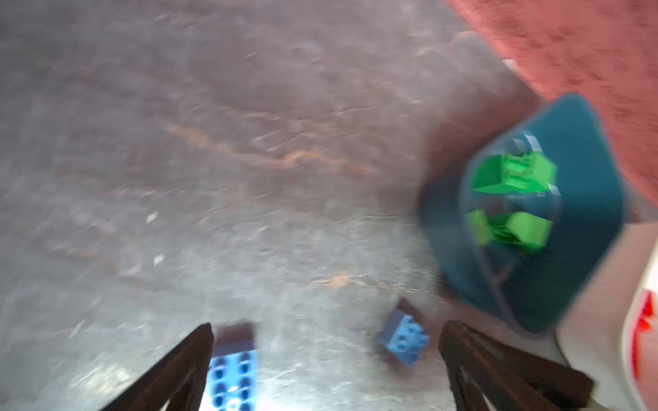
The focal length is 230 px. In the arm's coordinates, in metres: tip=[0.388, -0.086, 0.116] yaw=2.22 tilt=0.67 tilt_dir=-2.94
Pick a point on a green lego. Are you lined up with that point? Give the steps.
Green lego: at (506, 173)
Spot straight below the gripper: (281, 284)
Offset right in the picture ≈ 0.221 m
Offset up in the picture ≈ 0.098 m
Picture right, in the arm's axes = (cos(yaw), sin(yaw)) = (cos(2.22), sin(2.22)) = (-0.605, 0.797)
Picture up, in the arm's axes = (-sin(yaw), cos(yaw)) = (-0.797, -0.605)
Move = offset right × picture right + offset up × picture up = 0.221 × (-0.605, 0.797) + 0.098 × (-0.797, -0.605) = (-0.212, 0.117) m
New position = tip + move = (0.388, -0.086) + (-0.212, 0.117) = (0.176, 0.031) m
Distance to move = √((-0.212)² + 0.117²) = 0.242 m
Lined up (within 0.02 m)? 0.242 ≥ 0.02, so no
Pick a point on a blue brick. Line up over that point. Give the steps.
Blue brick: at (403, 336)
Spot straight below the gripper: (281, 284)
Offset right in the picture ≈ 0.106 m
Offset up in the picture ≈ -0.044 m
Picture right, in the arm's axes = (cos(yaw), sin(yaw)) = (cos(2.22), sin(2.22)) = (-0.605, 0.797)
Picture up, in the arm's axes = (-sin(yaw), cos(yaw)) = (-0.797, -0.605)
Move = offset right × picture right + offset up × picture up = 0.106 × (-0.605, 0.797) + (-0.044) × (-0.797, -0.605) = (-0.029, 0.111) m
New position = tip + move = (0.388, -0.086) + (-0.029, 0.111) = (0.359, 0.025) m
Distance to move = √((-0.029)² + 0.111²) = 0.115 m
Lined up before the move (within 0.02 m)? 0.115 ≥ 0.02, so no
